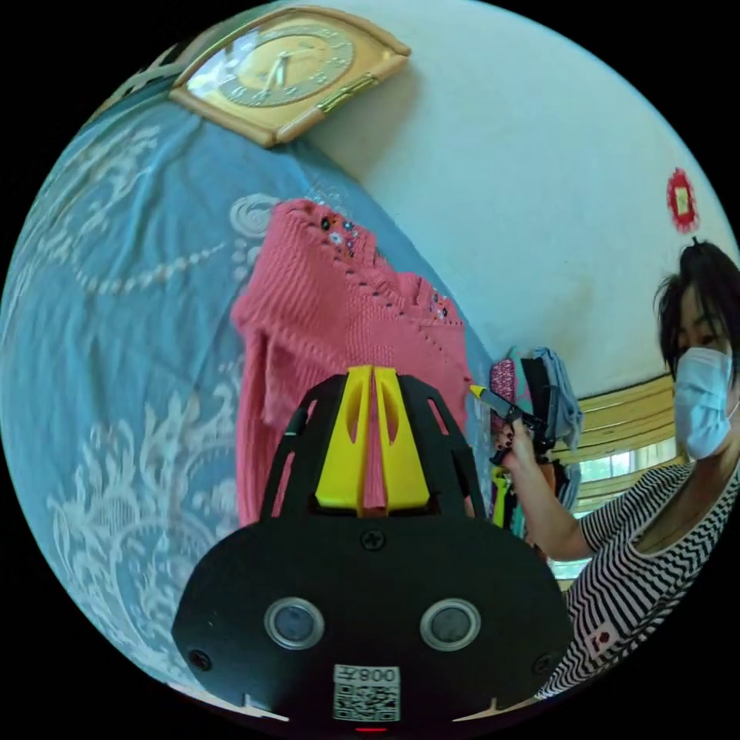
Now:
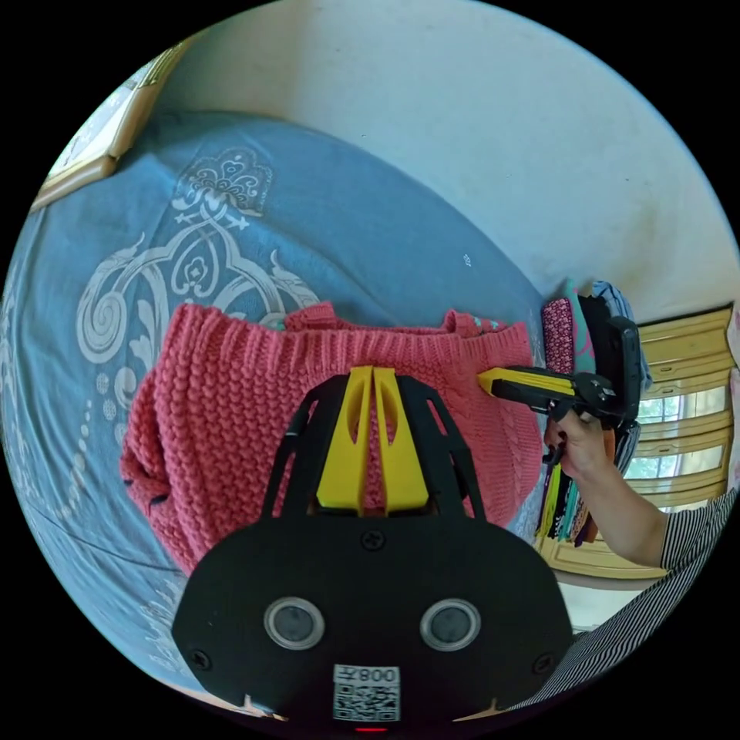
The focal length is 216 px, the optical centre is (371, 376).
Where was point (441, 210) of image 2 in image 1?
[430, 274]
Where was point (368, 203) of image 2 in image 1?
[394, 253]
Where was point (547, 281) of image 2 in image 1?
[498, 349]
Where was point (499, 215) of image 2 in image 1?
[467, 288]
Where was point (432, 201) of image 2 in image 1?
[426, 267]
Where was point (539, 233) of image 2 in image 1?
[494, 305]
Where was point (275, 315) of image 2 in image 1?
hidden
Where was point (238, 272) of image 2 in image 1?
hidden
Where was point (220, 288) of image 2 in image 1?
hidden
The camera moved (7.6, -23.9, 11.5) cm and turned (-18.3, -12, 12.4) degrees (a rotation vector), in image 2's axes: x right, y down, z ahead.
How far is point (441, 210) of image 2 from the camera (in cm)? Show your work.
Match in image 1: (430, 274)
Lens distortion: too large to triangulate
Estimated depth ≈ 39.7 cm
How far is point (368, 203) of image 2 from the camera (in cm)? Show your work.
Match in image 1: (394, 253)
Lens distortion: too large to triangulate
Estimated depth ≈ 28.6 cm
